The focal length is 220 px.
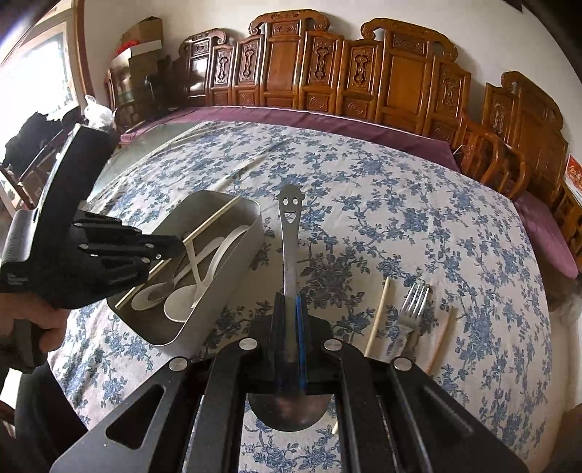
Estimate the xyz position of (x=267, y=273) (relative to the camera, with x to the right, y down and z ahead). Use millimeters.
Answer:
(-27, 34, 272)

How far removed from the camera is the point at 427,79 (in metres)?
0.724

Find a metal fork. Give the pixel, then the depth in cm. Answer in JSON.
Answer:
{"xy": [413, 302], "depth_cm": 23.8}

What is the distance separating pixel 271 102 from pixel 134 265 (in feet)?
4.444

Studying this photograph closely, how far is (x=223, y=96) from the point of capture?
1.243 metres

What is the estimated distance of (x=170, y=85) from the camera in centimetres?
131.5

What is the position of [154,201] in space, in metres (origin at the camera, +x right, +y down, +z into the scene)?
(-0.267, -0.087, 0.380)

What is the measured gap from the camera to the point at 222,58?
1.085m

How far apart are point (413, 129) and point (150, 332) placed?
1.273 metres

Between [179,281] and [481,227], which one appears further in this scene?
[481,227]

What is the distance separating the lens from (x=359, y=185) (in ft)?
1.289

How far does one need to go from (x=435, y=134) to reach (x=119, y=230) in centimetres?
127.5

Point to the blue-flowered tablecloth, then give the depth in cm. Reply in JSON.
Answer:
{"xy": [363, 203], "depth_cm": 35.9}

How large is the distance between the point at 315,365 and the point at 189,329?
14.8cm

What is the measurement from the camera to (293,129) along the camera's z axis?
584mm

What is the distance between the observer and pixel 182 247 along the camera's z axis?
213 millimetres

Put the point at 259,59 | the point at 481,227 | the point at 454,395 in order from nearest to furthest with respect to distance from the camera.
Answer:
the point at 454,395
the point at 481,227
the point at 259,59

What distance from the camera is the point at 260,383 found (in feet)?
0.216

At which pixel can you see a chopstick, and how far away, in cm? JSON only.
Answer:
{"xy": [378, 316], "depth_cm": 22.7}

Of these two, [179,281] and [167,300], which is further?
[179,281]
